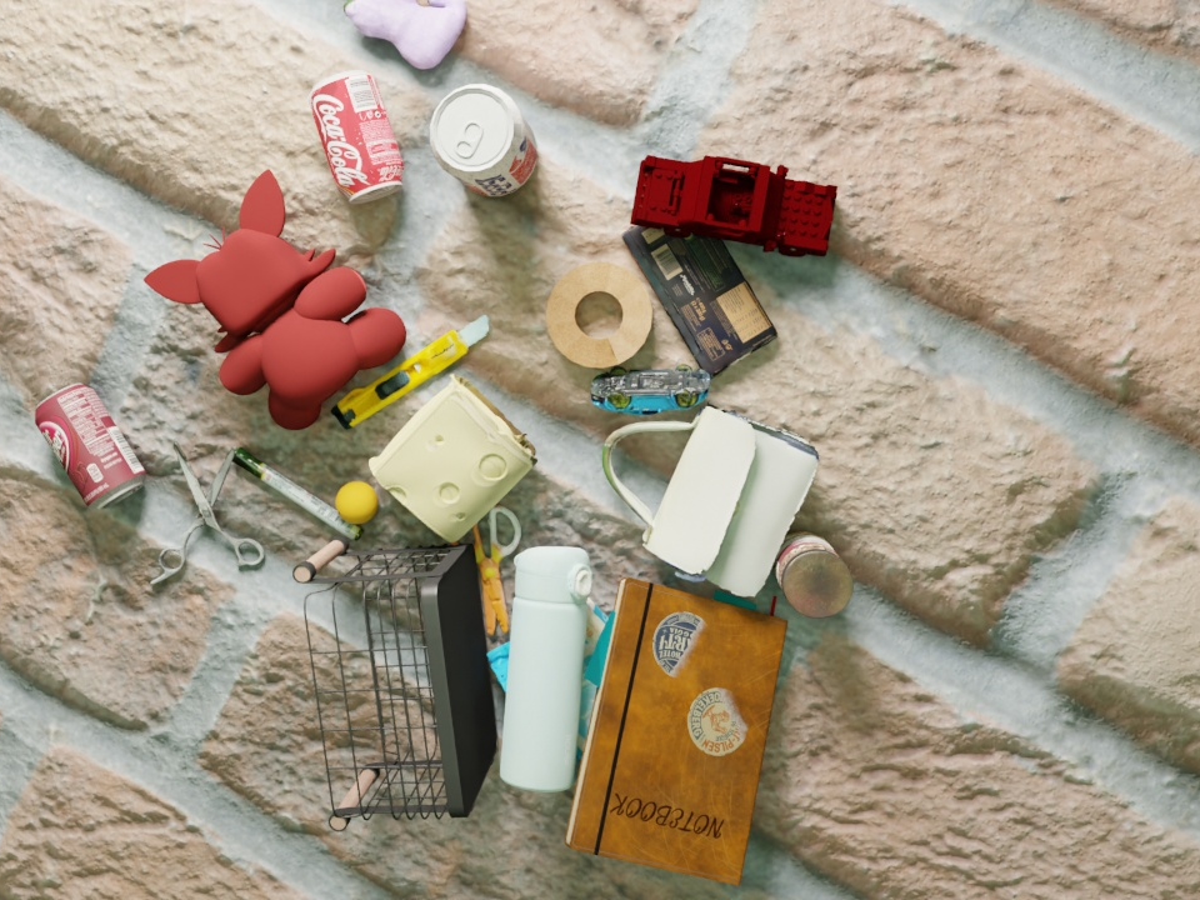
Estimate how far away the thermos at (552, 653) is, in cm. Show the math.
Edges: (557, 546), (538, 792)
True size across the view ≈ 21.5 cm
Size in pixels = sqrt((557 - 538)^2 + (792 - 546)^2) = 247 px
Focal length ≈ 1150 px
Distance = focal length * true size / size in pixels = 1150 * 21.5 / 247 = 100.1 cm
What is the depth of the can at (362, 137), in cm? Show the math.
Edges: (337, 74), (379, 198)
True size across the view ≈ 11.8 cm
Size in pixels = sqrt((379 - 337)^2 + (198 - 74)^2) = 131 px
Distance = focal length * true size / size in pixels = 1150 * 11.8 / 131 = 103.6 cm
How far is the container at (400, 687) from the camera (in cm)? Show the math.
Edges: (386, 549), (417, 816)
True size across the view ≈ 24.0 cm
Size in pixels = sqrt((417 - 386)^2 + (816 - 549)^2) = 269 px
Distance = focal length * true size / size in pixels = 1150 * 24.0 / 269 = 102.6 cm
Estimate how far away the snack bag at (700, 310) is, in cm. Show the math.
Edges: (633, 225), (721, 372)
True size across the view ≈ 15.2 cm
Size in pixels = sqrt((721 - 633)^2 + (372 - 225)^2) = 171 px
Distance = focal length * true size / size in pixels = 1150 * 15.2 / 171 = 102.2 cm
